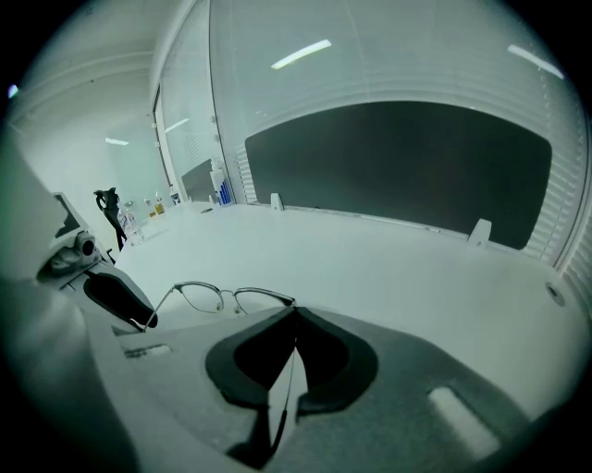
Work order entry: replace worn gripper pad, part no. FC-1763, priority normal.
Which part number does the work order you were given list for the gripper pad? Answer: The work order lists part number FC-1763.
does the surface at column 183, row 252 sit closer to the lens than the surface at column 248, row 214 does Answer: Yep.
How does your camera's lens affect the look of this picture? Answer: The wide-angle lens bends straight lines into curves and leaves the corners dark.
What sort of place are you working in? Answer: An office-like room with glass partitions
How much distance separates the camera from the surface at column 212, row 272? (in millimeters) Answer: 235 mm.
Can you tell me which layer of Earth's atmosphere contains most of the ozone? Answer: The stratosphere
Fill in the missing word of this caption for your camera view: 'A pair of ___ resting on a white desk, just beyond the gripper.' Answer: Glasses
